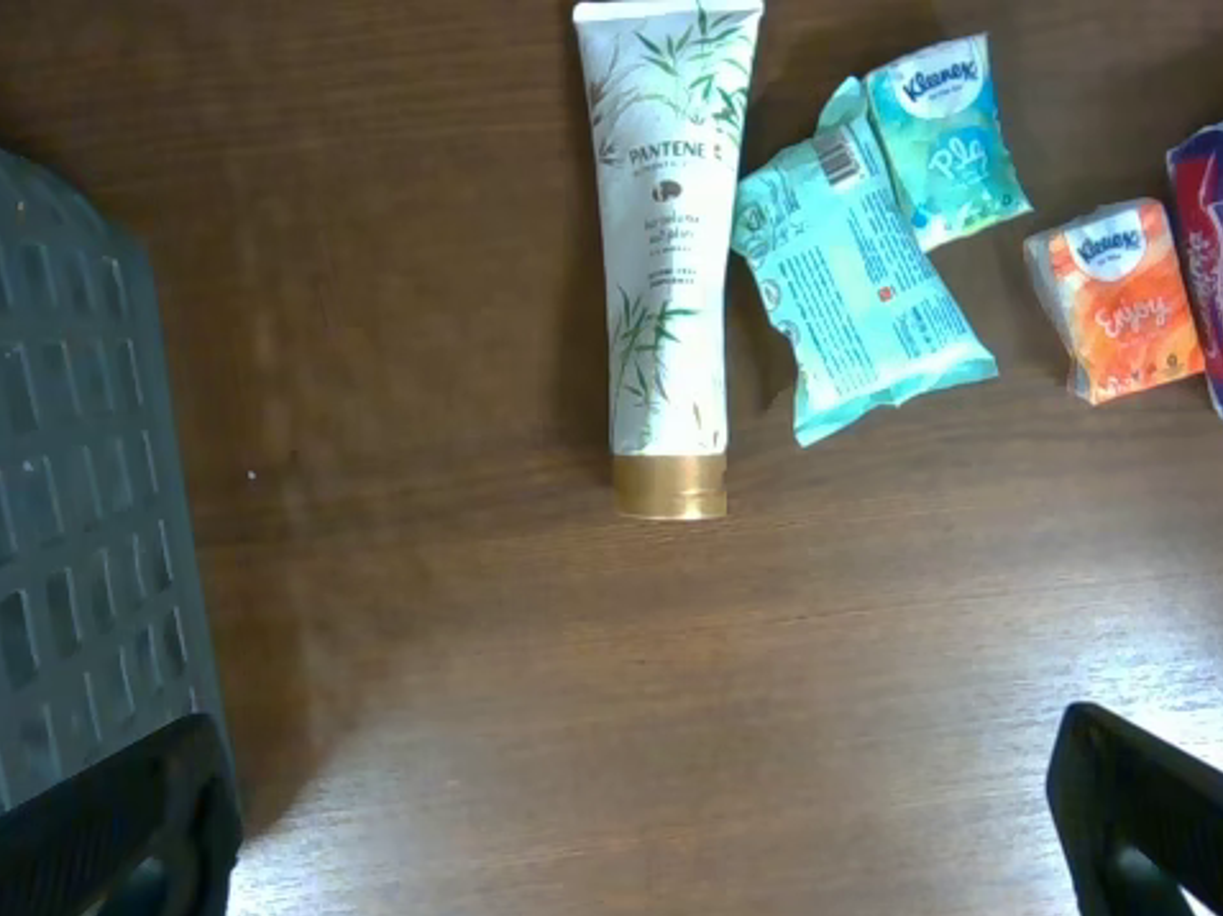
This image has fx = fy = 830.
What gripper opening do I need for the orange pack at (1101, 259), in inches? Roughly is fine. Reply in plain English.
The orange pack at (1101, 259) is roughly 2 inches across.
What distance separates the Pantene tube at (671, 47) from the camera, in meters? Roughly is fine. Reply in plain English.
The Pantene tube at (671, 47) sits 0.33 meters from the camera.
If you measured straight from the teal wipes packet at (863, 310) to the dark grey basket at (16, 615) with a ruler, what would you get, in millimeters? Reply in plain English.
Between the teal wipes packet at (863, 310) and the dark grey basket at (16, 615), the distance is 303 millimeters.
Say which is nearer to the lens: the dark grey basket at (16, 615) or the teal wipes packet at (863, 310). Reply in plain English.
Of the two, the dark grey basket at (16, 615) and the teal wipes packet at (863, 310), the one nearest the camera is the dark grey basket.
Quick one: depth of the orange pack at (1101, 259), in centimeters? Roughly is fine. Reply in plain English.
In this image, the depth of the orange pack at (1101, 259) is roughly 34 centimeters.
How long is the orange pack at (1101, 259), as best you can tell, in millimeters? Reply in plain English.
The overall length of the orange pack at (1101, 259) works out to 75 millimeters.
